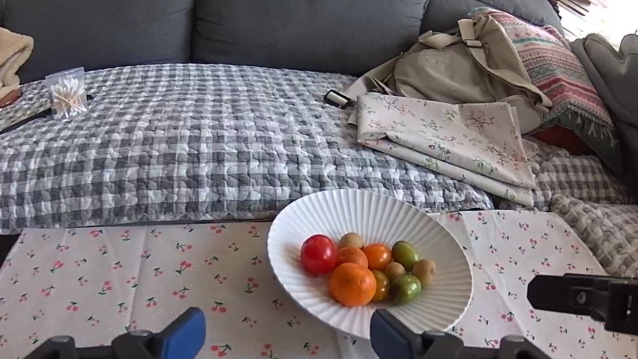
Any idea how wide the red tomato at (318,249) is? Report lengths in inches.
1.3 inches.
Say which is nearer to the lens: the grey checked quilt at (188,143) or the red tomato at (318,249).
The red tomato.
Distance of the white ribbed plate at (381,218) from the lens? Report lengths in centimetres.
42.7 centimetres.
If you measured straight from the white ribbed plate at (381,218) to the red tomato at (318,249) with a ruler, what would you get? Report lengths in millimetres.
121 millimetres.
